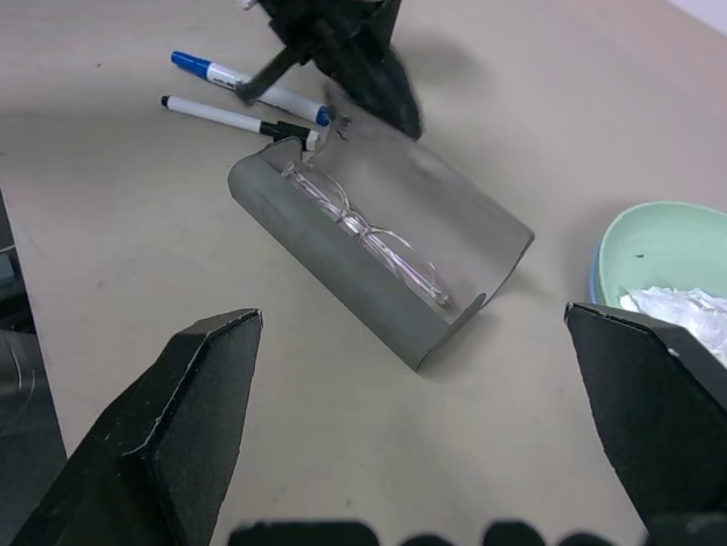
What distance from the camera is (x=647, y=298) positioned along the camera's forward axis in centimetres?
26.8

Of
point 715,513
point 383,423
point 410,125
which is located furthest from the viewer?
point 410,125

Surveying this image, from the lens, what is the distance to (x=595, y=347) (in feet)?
0.301

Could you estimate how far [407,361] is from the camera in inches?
8.94

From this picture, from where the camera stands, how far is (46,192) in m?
0.254

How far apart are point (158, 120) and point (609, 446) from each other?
30.7 cm

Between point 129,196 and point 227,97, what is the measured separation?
10.5 cm

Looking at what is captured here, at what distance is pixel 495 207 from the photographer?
0.285 m

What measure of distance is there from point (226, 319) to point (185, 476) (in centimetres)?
3.3

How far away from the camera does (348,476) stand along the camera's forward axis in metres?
0.196

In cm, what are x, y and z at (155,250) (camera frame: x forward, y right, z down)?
(24.4, -11.1, -1.2)

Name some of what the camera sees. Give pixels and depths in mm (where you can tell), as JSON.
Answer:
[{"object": "light blue plate", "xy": [597, 278], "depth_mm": 253}, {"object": "clear glasses", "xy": [364, 232]}]

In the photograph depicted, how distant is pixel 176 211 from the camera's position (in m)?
0.260

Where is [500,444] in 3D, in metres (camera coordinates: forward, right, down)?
(0.216, 0.064, 0.081)

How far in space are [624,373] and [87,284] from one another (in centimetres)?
23.6

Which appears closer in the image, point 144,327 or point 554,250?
point 144,327

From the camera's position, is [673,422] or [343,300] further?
[343,300]

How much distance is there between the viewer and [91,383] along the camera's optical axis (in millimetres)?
202
